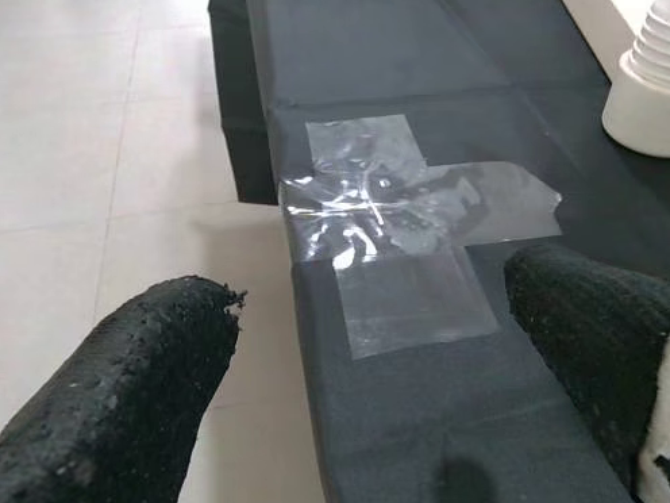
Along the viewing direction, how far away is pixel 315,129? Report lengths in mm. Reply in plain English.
The estimated depth of pixel 315,129 from the camera is 277 millimeters.
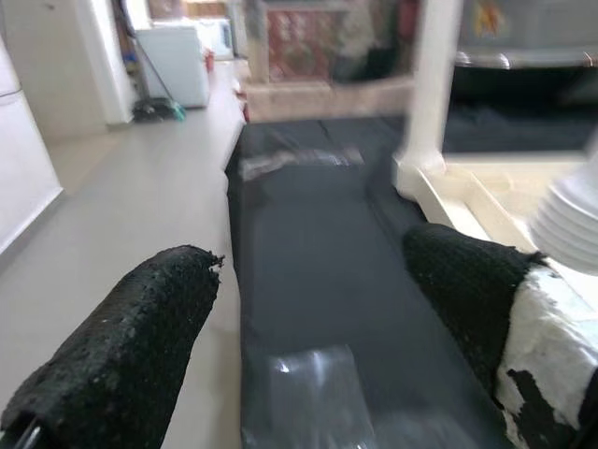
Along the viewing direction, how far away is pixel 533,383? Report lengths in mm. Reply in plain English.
The estimated depth of pixel 533,383 from the camera is 64 millimeters.
